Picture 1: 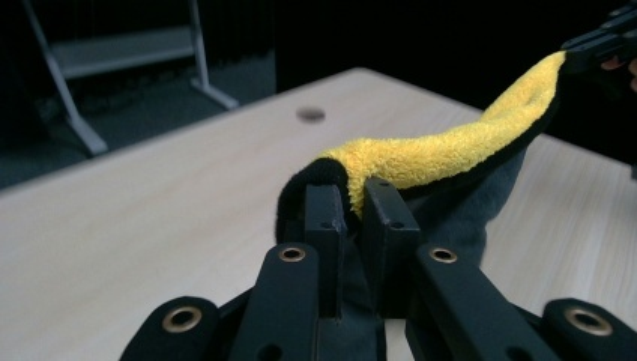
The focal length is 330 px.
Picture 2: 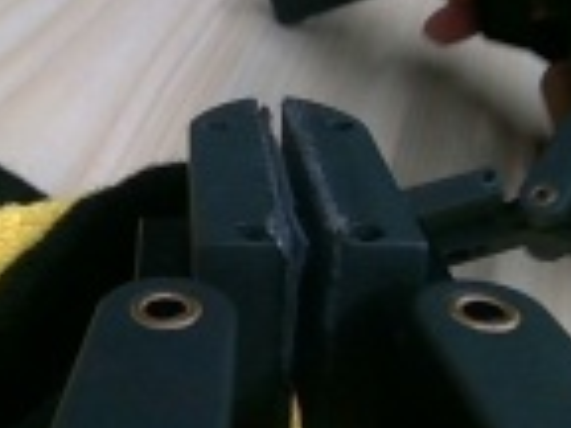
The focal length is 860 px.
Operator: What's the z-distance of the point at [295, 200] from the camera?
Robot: 96mm
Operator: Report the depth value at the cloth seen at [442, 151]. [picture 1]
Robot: 147mm
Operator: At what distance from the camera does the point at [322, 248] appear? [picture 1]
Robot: 78mm
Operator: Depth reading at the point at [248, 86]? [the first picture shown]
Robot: 2223mm
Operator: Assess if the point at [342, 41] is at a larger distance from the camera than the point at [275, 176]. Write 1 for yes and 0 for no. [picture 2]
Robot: 1
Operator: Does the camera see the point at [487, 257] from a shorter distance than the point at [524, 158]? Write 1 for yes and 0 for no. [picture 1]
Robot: 1
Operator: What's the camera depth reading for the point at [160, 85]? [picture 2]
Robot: 224mm
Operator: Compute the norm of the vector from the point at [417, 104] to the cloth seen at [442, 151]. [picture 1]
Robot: 490mm
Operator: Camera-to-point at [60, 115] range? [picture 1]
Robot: 1789mm
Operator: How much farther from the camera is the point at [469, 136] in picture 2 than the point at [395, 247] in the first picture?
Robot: 207mm
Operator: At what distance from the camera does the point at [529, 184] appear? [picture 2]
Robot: 188mm
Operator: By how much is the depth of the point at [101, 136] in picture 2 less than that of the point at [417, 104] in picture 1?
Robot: 402mm
